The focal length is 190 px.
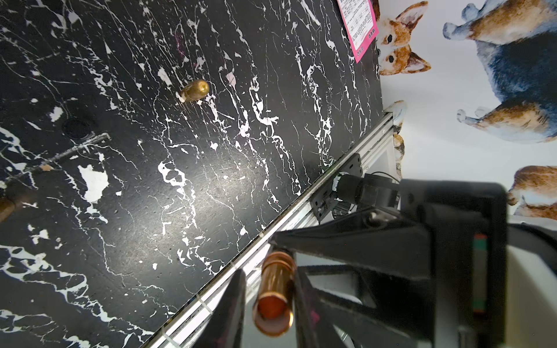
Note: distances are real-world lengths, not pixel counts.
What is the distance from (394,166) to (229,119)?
604 millimetres

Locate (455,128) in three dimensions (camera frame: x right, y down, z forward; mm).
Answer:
(475, -100, 503)

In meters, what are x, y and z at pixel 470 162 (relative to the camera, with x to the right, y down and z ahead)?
(0.523, -0.018, 0.512)

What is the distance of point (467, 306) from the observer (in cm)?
7.4

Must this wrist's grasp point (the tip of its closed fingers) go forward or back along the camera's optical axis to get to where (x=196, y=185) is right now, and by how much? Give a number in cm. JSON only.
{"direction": "forward", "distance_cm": 19.6}

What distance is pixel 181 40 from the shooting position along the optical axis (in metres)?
0.250

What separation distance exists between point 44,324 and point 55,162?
0.174 m

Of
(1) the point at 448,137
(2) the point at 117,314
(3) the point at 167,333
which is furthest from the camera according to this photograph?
(1) the point at 448,137

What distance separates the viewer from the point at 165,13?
235mm

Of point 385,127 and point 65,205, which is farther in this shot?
point 385,127

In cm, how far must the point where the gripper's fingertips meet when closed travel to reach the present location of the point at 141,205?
23.4

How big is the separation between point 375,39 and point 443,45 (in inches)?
5.74

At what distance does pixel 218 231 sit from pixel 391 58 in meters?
0.604

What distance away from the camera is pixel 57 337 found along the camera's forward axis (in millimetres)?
227

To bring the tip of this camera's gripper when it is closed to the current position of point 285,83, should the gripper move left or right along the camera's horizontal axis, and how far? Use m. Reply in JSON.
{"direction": "right", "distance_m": 0.024}

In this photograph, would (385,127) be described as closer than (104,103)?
No

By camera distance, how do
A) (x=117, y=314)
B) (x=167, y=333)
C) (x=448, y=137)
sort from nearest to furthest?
(x=117, y=314) → (x=167, y=333) → (x=448, y=137)

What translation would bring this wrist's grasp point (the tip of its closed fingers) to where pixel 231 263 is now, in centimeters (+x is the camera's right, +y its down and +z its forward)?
(-7.4, 10.9, 25.9)

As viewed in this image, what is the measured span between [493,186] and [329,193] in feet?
1.278

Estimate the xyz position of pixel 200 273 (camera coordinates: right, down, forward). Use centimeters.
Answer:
(-11.7, 15.9, 31.9)

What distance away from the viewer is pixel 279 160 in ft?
1.230

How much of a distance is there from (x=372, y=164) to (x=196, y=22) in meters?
0.532

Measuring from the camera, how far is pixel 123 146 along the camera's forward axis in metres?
0.234

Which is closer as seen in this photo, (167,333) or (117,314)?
(117,314)

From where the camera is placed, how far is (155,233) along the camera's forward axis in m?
0.270

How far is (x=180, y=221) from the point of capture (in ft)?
0.938

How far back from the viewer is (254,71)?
1.033 feet
